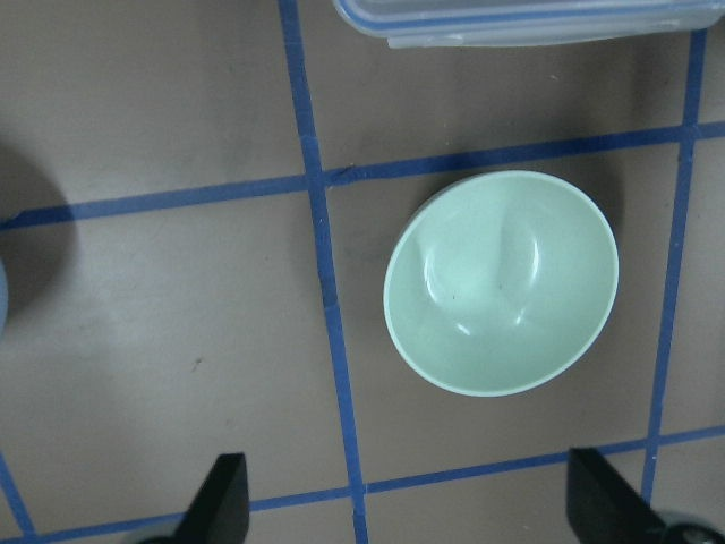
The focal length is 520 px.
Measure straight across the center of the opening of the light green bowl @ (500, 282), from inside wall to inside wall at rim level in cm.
13.1 cm
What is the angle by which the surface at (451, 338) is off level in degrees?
62 degrees
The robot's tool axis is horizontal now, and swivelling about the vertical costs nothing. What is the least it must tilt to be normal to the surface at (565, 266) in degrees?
31 degrees
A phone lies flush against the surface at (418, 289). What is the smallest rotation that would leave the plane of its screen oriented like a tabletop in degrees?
51 degrees
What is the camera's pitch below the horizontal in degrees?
68 degrees
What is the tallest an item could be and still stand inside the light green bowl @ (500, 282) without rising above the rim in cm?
5.3 cm
